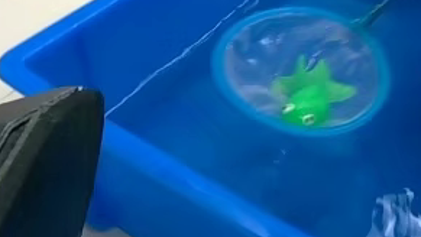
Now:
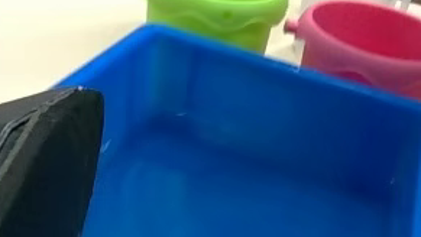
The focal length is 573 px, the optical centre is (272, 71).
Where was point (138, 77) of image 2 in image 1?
out of view
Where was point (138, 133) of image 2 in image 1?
out of view
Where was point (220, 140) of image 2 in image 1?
out of view
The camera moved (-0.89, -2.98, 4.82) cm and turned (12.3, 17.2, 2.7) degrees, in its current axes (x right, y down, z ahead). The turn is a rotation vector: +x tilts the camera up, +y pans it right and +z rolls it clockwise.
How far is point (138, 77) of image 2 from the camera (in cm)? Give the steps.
Same point in image 1: out of view, so can't triangulate
Depth by eye ≈ 35.5 cm
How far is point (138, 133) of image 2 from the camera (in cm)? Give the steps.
Same point in image 1: out of view, so can't triangulate
Depth by eye ≈ 36.8 cm
